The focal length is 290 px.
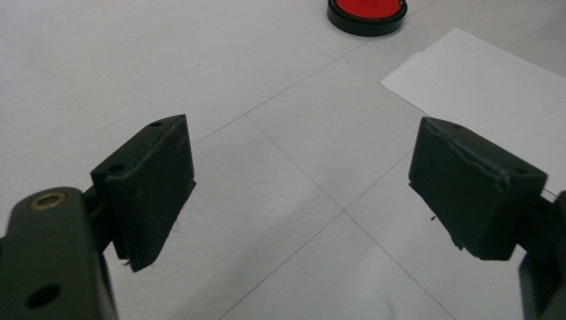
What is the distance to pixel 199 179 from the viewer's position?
16.6 centimetres

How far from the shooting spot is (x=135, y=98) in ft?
0.661

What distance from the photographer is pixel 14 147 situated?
176 millimetres

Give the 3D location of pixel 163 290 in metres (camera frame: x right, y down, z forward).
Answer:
(-0.054, 0.060, 0.132)

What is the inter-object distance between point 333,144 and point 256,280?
9.1 centimetres

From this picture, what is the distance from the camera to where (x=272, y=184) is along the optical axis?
0.539 feet

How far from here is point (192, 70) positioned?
8.62 inches

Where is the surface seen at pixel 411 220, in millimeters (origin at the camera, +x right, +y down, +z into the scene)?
(69, 32, 152)

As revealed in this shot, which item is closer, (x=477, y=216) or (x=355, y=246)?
(x=477, y=216)

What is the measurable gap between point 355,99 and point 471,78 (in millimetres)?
93

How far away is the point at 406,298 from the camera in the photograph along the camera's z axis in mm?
131

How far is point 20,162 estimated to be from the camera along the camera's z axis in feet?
0.558

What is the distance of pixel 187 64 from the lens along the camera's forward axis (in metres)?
0.222

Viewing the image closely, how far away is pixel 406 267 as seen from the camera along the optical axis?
5.46 inches

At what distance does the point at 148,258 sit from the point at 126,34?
23.6cm

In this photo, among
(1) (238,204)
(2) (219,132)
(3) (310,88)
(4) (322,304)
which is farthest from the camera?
(3) (310,88)

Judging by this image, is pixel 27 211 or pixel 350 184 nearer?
pixel 27 211

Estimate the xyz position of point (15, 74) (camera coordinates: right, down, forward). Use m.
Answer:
(-0.198, -0.064, 0.214)

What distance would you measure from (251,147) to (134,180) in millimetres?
111

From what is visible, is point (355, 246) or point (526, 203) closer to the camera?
point (526, 203)

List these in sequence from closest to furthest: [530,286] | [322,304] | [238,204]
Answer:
[530,286] → [322,304] → [238,204]

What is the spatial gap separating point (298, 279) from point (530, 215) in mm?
96

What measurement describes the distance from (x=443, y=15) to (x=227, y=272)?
28.2 centimetres
